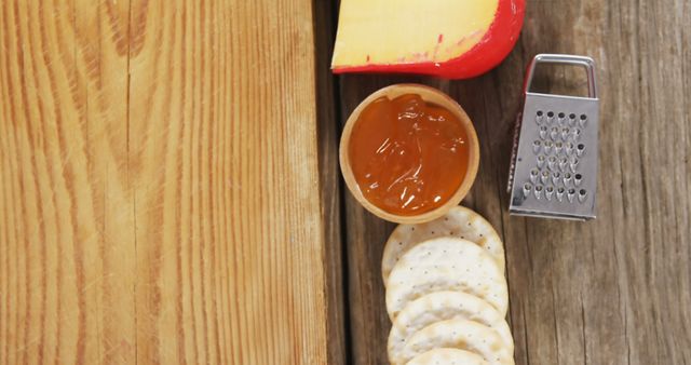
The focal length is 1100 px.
- How long is the round cracker at (446, 274) at its longest point? No need to be exact.
- 6 centimeters
- Checking: how far is the wooden bowl at (429, 98) from my camera right now? No need to be exact.
- 59 centimeters
- Before the grasp: does the wooden bowl at (429, 98) fit within a 4 centimeters grip aperture? (yes/no)
- No
